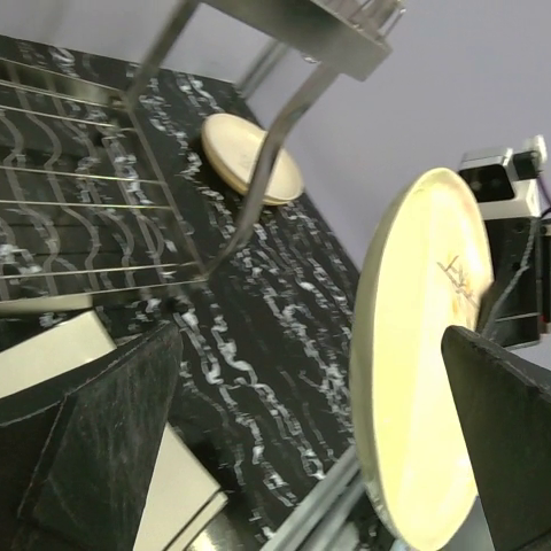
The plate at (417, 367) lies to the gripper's right.
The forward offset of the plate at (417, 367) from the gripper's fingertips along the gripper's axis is 3.5 cm.
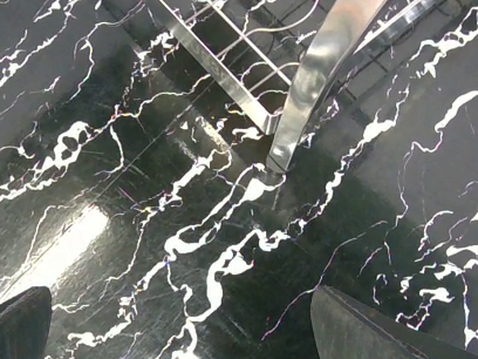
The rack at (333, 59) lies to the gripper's right.
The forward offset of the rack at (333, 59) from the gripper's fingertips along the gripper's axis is 12.2 cm.
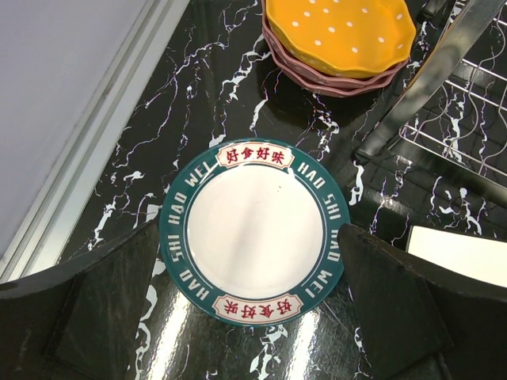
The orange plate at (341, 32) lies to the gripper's right.
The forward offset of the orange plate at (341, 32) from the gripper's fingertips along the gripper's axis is 31.1 cm.
